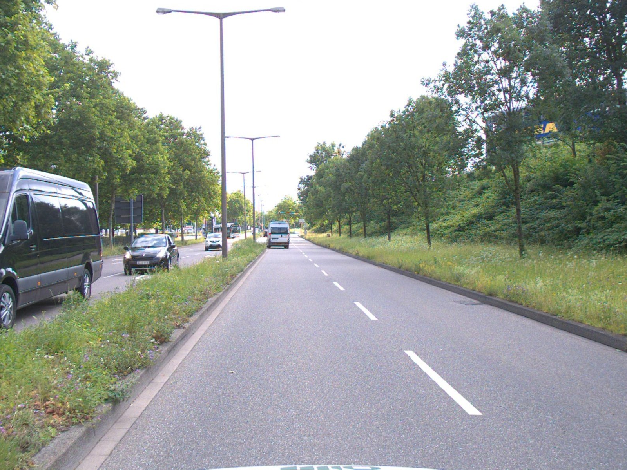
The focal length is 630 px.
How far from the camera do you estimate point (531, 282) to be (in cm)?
1374

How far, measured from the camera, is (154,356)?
23.2ft

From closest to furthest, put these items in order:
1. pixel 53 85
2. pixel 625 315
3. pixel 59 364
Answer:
1. pixel 59 364
2. pixel 625 315
3. pixel 53 85

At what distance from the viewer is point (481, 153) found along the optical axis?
2430 cm

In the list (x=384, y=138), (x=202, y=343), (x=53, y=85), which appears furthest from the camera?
(x=384, y=138)

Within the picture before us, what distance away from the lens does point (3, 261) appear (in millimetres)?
10193

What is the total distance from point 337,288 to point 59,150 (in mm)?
24894

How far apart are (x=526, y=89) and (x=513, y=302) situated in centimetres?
1188

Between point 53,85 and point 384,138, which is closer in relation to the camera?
point 53,85

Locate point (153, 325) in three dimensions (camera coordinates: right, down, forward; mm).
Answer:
(-1988, 1069, 7808)

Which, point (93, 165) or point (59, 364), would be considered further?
point (93, 165)

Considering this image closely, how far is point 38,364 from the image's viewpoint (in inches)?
212

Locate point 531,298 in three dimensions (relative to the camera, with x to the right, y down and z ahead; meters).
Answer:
(4.30, 1.20, 12.62)

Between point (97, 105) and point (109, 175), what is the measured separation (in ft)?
17.3

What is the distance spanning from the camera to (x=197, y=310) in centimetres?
1080

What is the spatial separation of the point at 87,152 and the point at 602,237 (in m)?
31.7

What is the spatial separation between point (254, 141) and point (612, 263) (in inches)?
1853

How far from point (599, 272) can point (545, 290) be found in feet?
16.5

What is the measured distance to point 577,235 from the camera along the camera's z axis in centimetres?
2185

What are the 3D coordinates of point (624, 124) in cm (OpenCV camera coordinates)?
(1329, -451, 2735)

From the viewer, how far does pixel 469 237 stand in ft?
126

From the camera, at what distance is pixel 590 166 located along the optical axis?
28259 millimetres

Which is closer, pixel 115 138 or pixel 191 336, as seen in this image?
pixel 191 336
